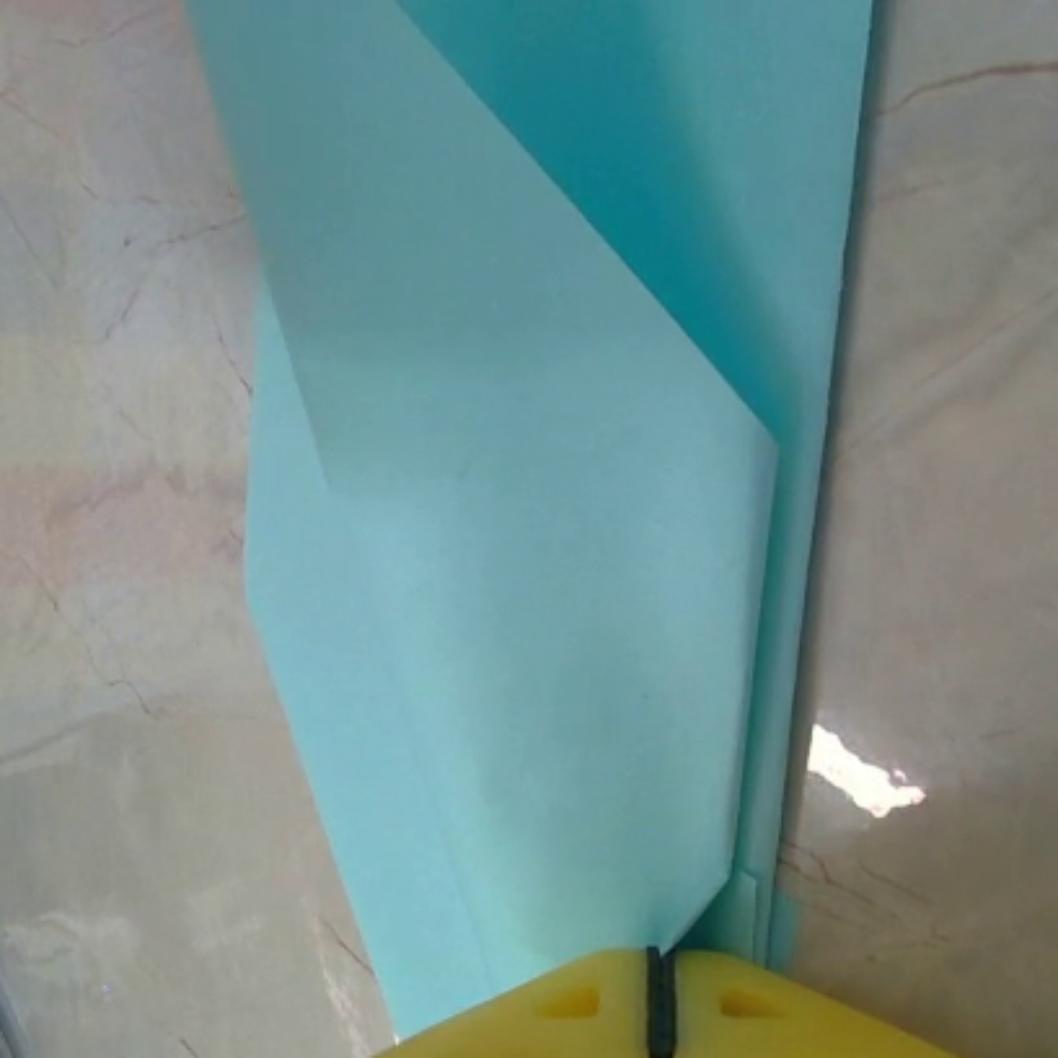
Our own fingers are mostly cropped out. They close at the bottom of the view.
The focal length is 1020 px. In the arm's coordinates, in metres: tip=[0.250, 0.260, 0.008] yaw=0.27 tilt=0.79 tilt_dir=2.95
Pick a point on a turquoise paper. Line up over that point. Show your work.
Turquoise paper: at (549, 221)
Where the gripper would land: (687, 996)
Error right in the image ~ -0.016 m
Error up in the image ~ 0.072 m
Image right, in the arm's axes = (cos(yaw), sin(yaw)) = (cos(0.27), sin(0.27)) = (0.964, 0.267)
Image up, in the arm's axes = (-sin(yaw), cos(yaw)) = (-0.267, 0.964)
Move = error right * image right + error up * image up = -0.016 * (0.964, 0.267) + 0.072 * (-0.267, 0.964) = (-0.035, 0.065) m
Target = tip + move = (0.250, 0.260) + (-0.035, 0.065) = (0.215, 0.325) m
Length of the move = sqrt((-0.035)**2 + 0.065**2) = 0.074 m
Already lined up (within 0.02 m)? 0.074 >= 0.02, so no
